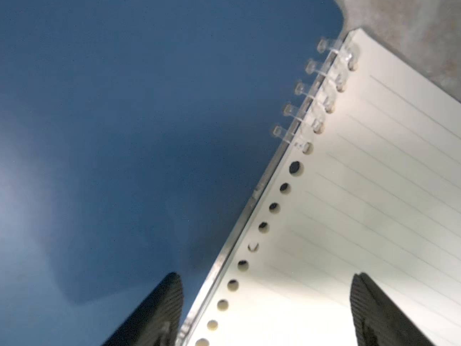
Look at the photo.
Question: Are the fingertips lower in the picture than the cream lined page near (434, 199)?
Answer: Yes.

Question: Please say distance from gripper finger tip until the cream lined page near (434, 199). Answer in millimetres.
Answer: approx 95 millimetres

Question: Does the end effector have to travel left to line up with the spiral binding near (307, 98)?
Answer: No

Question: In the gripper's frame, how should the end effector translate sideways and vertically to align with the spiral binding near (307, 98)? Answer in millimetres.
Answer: Move the gripper 20 millimetres to the right and 59 millimetres up.

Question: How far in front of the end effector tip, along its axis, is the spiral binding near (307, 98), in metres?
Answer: About 0.044 metres along the axis.

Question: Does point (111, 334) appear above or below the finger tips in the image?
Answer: Point (111, 334) appears below the finger tips in the image.

